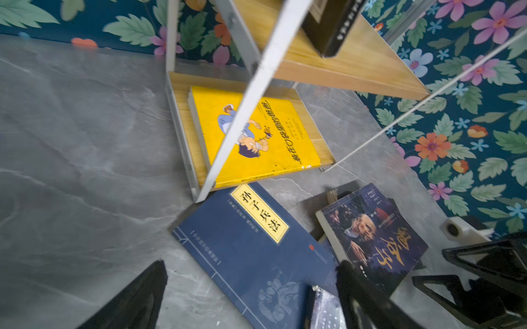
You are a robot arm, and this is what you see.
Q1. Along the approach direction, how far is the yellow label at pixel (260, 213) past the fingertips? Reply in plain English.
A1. Still 14.6 centimeters.

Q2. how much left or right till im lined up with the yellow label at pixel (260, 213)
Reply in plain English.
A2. It's 0.8 centimeters right.

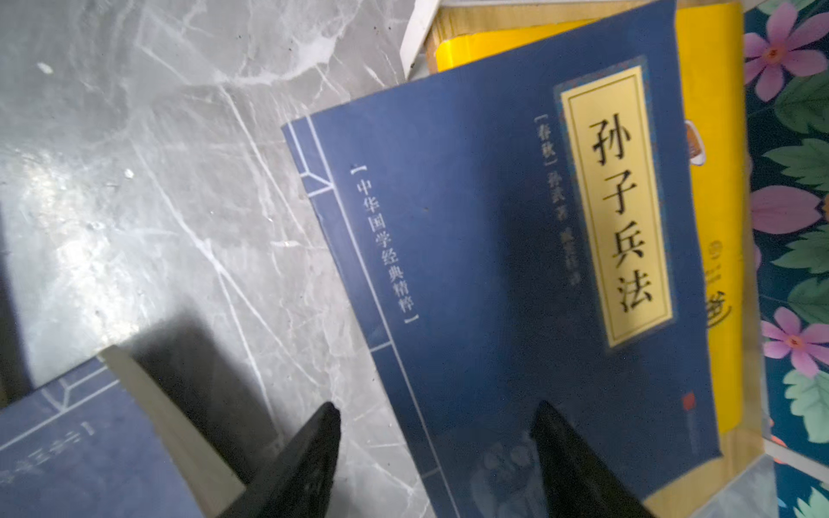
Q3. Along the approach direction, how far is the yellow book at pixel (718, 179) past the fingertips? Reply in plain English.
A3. Still 7.3 centimeters.

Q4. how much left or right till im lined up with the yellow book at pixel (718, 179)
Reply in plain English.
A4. It's 13.4 centimeters right.

